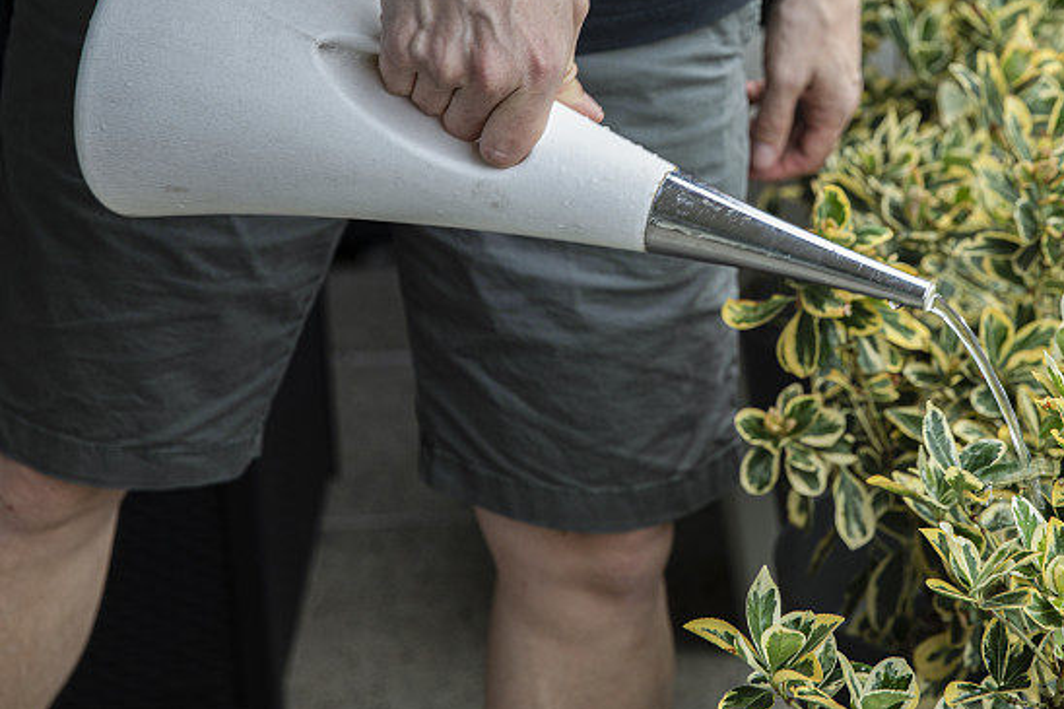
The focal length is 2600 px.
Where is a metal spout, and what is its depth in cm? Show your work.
Location: (764, 245)
Edge pixels: (651, 210), (931, 296)
Apparent size = √((931 - 651)² + (296 - 210)²) = 293 px
Real size ≈ 15.9 cm
Distance from the camera = focal length · real size / apparent size = 2600 · 15.9 / 293 = 141.1 cm
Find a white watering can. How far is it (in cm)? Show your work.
Location: (327, 129)
Edge pixels: (94, 30), (927, 303)
Apparent size = √((927 - 94)² + (303 - 30)²) = 877 px
Real size ≈ 48.2 cm
Distance from the camera = focal length · real size / apparent size = 2600 · 48.2 / 877 = 142.9 cm
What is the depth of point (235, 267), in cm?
160.0
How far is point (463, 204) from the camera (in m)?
1.43
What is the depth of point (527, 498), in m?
1.65
